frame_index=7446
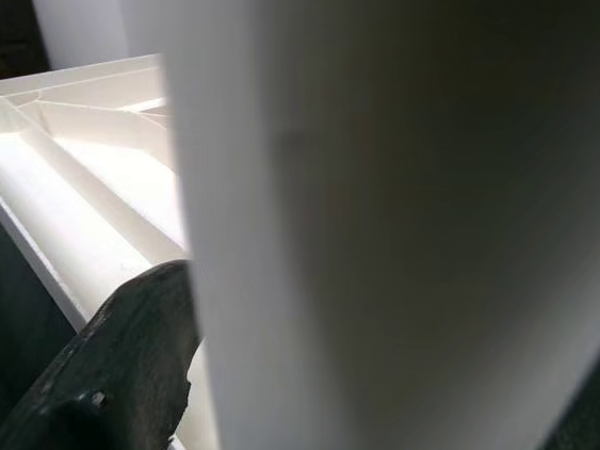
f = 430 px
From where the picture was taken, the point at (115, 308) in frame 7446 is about 0.062 metres away.
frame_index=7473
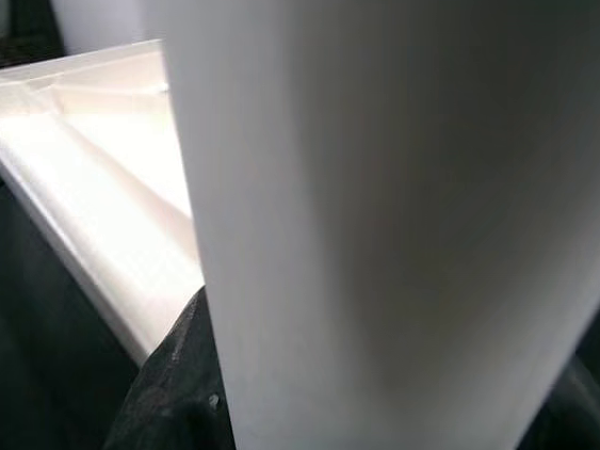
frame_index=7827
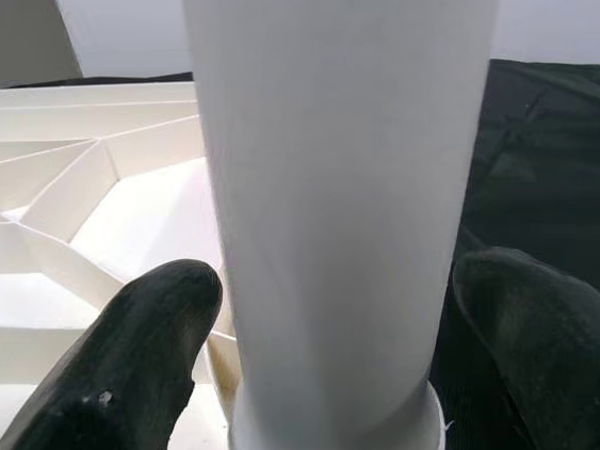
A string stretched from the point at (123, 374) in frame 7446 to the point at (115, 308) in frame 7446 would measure 0.009 metres.
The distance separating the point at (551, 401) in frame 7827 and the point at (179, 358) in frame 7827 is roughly 0.058 metres.
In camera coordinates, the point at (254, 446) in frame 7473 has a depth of 0.061 metres.
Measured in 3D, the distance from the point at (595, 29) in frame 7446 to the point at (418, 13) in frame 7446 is 0.029 metres.
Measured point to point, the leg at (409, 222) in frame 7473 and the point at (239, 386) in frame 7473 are 0.034 metres apart.
